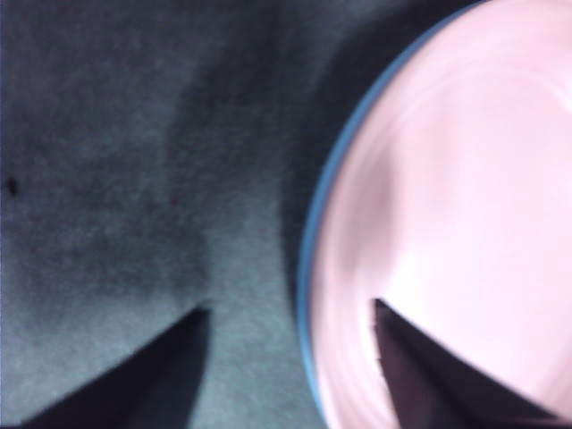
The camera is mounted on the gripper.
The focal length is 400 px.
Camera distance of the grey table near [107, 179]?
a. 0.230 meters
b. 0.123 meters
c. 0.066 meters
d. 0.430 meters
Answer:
b
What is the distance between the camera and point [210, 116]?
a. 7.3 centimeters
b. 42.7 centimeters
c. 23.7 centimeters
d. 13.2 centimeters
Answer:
d
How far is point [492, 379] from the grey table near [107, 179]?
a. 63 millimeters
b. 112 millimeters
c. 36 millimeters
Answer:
b
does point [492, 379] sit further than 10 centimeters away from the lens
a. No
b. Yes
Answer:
a
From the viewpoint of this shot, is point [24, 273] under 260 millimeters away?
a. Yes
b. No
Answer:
a
